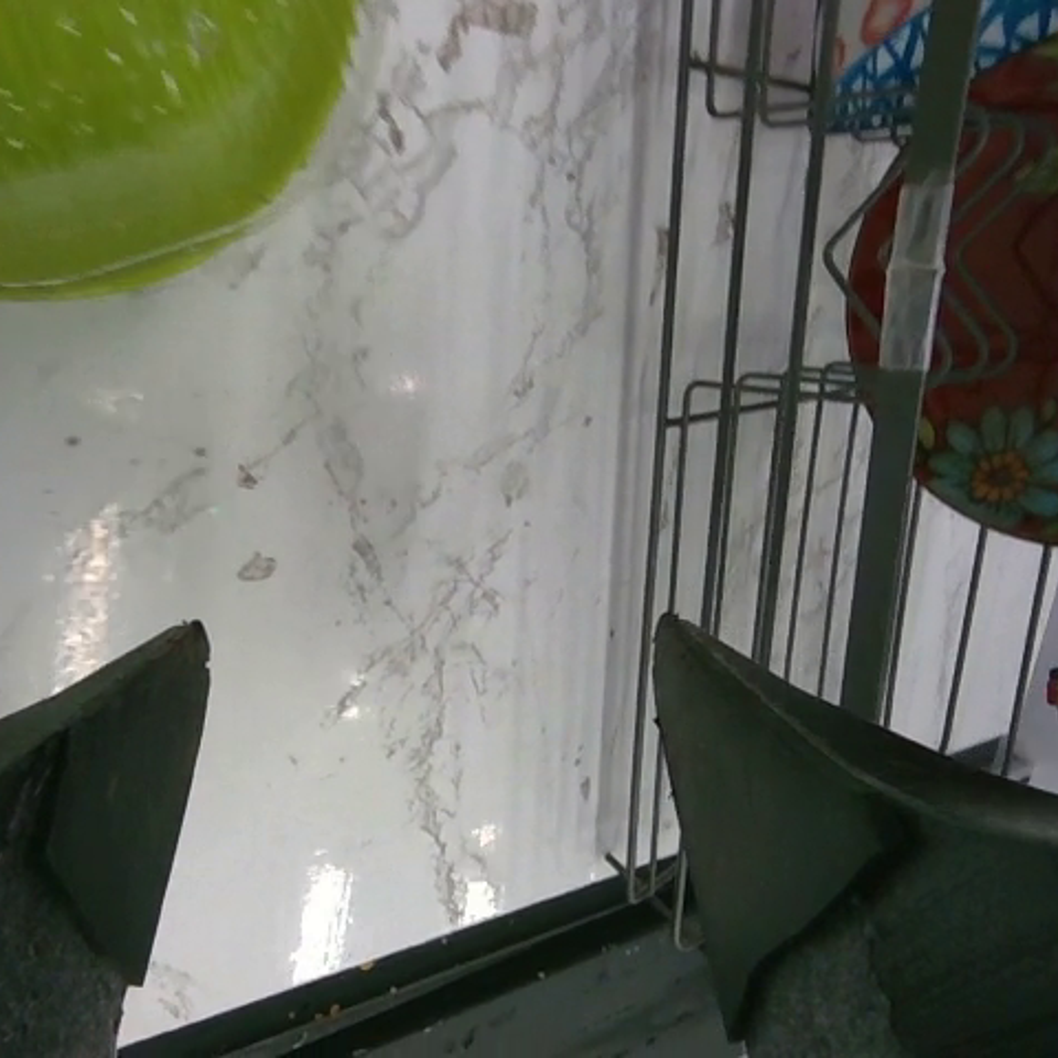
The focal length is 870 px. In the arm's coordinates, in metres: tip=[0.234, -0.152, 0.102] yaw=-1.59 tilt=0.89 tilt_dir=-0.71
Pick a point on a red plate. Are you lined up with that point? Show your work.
Red plate: at (1034, 303)
Spot straight below the gripper: (207, 540)
Error right in the picture ≈ 0.252 m
Error up in the picture ≈ 0.060 m
Picture right, in the arm's axes = (cos(yaw), sin(yaw)) = (cos(-1.59), sin(-1.59)) = (-0.019, -1.000)
Picture up, in the arm's axes = (-sin(yaw), cos(yaw)) = (1.000, -0.019)
Move = error right · picture right + error up · picture up = 0.252 · (-0.019, -1.000) + 0.060 · (1.000, -0.019) = (0.055, -0.253) m
Target = tip + move = (0.234, -0.152) + (0.055, -0.253) = (0.289, -0.405) m
Distance to move = √(0.055² + (-0.253)²) = 0.259 m
Lined up (within 0.02 m)? 0.259 ≥ 0.02, so no
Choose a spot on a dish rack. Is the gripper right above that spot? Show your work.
Dish rack: at (785, 556)
Spot straight below the gripper: (207, 540)
Error right in the picture ≈ 0.279 m
Error up in the picture ≈ -0.052 m
Picture right, in the arm's axes = (cos(yaw), sin(yaw)) = (cos(-1.59), sin(-1.59)) = (-0.019, -1.000)
Picture up, in the arm's axes = (-sin(yaw), cos(yaw)) = (1.000, -0.019)
Move = error right · picture right + error up · picture up = 0.279 · (-0.019, -1.000) + (-0.052) · (1.000, -0.019) = (-0.057, -0.278) m
Target = tip + move = (0.234, -0.152) + (-0.057, -0.278) = (0.177, -0.430) m
Distance to move = √((-0.057)² + (-0.278)²) = 0.284 m
Lined up (within 0.02 m)? 0.284 ≥ 0.02, so no
